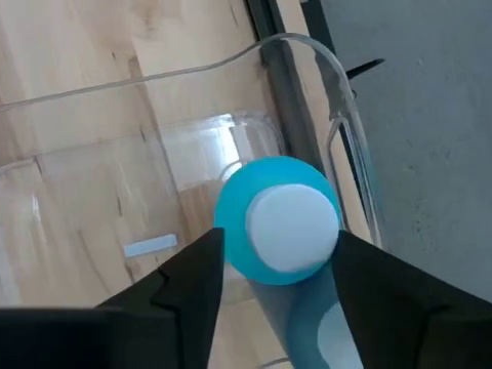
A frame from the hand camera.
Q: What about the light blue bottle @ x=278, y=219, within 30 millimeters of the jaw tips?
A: Yes
